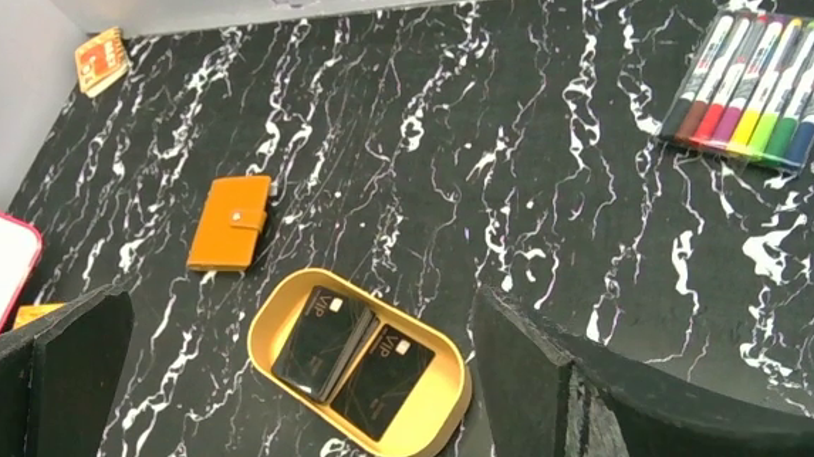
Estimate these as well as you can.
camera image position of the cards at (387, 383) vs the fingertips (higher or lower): lower
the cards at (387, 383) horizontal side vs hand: right
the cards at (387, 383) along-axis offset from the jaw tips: 0.142 meters
